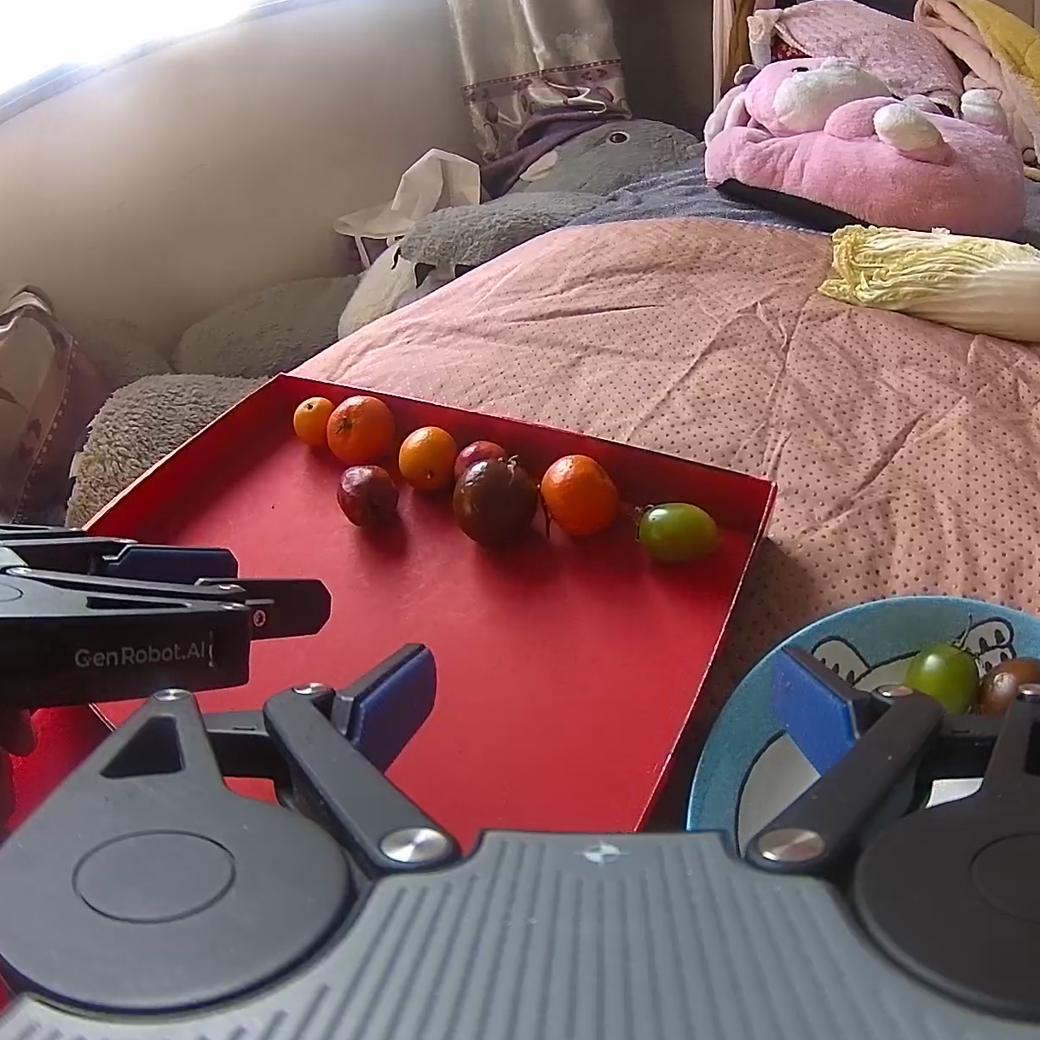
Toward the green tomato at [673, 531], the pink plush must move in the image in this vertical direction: down.
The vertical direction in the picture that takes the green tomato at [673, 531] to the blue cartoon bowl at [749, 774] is down.
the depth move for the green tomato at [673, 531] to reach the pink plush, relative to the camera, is farther
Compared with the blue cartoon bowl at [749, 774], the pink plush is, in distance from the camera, farther.
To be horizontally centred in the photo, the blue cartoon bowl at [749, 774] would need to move left.
